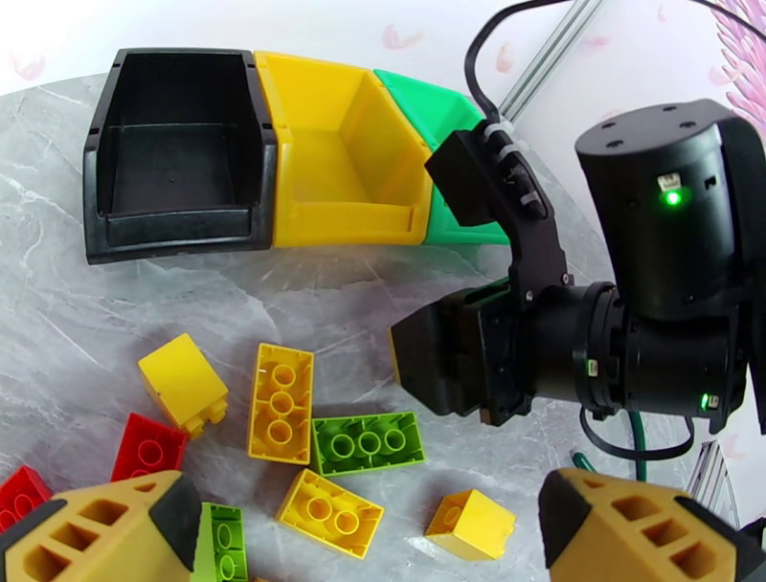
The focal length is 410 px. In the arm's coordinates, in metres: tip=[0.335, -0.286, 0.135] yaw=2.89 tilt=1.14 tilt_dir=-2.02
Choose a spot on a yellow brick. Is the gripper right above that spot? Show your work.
Yellow brick: pixel (281, 402)
Where the gripper would land: (286, 520)
Gap right in the picture ≈ -0.007 m
Gap up in the picture ≈ 0.064 m
Picture right, in the arm's axes = (cos(yaw), sin(yaw)) = (cos(2.89), sin(2.89)) = (-0.969, 0.249)
Picture up, in the arm's axes = (-sin(yaw), cos(yaw)) = (-0.249, -0.969)
Move = gap right × picture right + gap up × picture up = -0.007 × (-0.969, 0.249) + 0.064 × (-0.249, -0.969) = (-0.009, -0.064) m
Target = tip + move = (0.335, -0.286) + (-0.009, -0.064) = (0.326, -0.350) m
Distance to move = √((-0.009)² + (-0.064)²) = 0.065 m
Lined up (within 0.02 m)? 0.065 ≥ 0.02, so no
